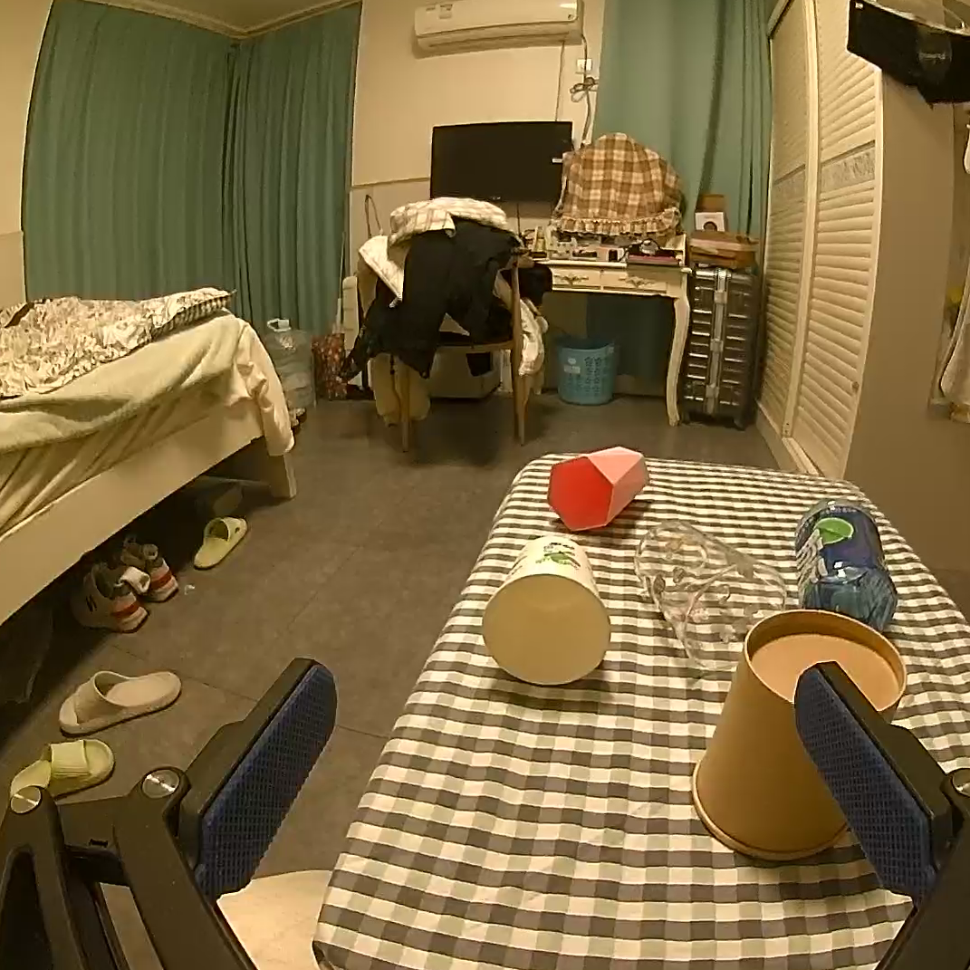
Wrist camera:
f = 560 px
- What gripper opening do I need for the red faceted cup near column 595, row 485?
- 6.1 cm
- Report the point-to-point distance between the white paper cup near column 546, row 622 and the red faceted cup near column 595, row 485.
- 18.5 cm
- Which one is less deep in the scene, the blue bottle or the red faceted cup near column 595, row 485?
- The blue bottle
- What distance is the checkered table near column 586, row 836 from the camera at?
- 21.8 cm
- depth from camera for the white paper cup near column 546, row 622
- 29.8 cm
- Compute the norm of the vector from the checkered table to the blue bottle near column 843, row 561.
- 23.2 cm
